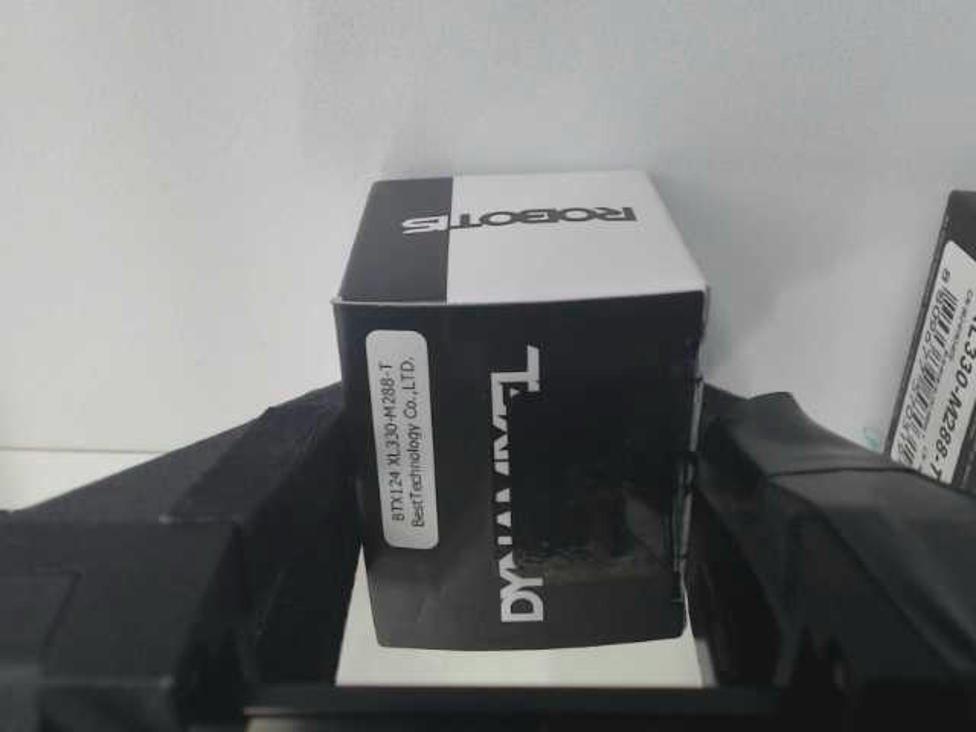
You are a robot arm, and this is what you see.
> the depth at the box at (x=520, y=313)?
12.1 centimeters
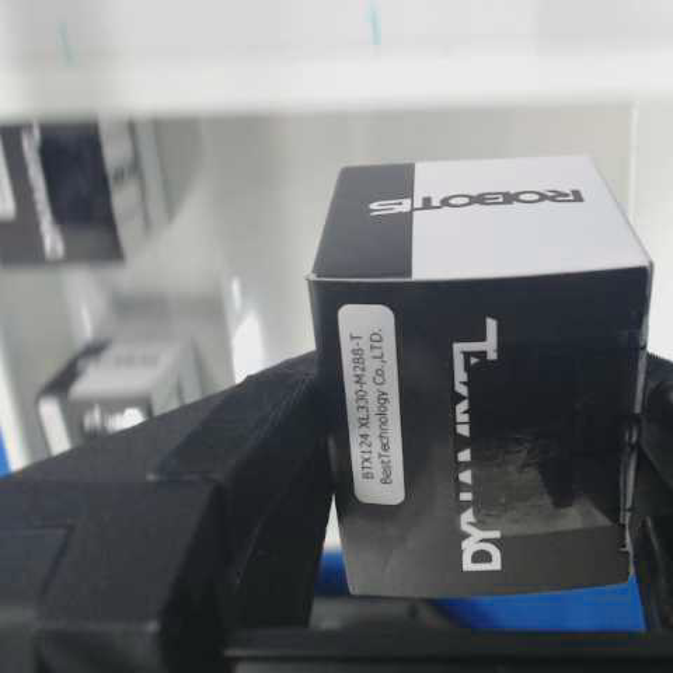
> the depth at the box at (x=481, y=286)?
12.4 centimeters
